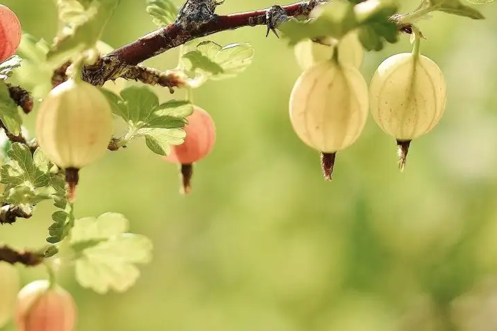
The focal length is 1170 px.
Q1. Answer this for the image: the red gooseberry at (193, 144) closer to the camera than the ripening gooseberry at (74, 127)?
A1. No.

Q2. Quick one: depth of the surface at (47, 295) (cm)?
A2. 30.4

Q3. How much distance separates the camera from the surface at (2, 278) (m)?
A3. 0.303

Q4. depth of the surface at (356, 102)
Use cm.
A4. 23.0

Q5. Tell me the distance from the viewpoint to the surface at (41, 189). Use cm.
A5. 23.9

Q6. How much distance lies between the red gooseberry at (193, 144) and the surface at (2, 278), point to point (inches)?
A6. 2.6

